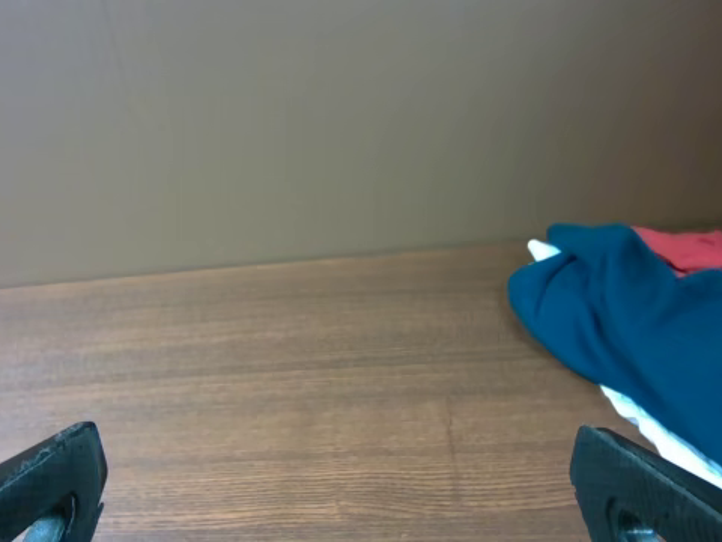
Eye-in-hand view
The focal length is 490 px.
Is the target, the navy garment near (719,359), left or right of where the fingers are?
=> right
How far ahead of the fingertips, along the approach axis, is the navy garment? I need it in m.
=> 0.196
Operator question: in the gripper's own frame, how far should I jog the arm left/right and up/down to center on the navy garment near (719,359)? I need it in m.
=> 0.243 to the right, 0.114 down
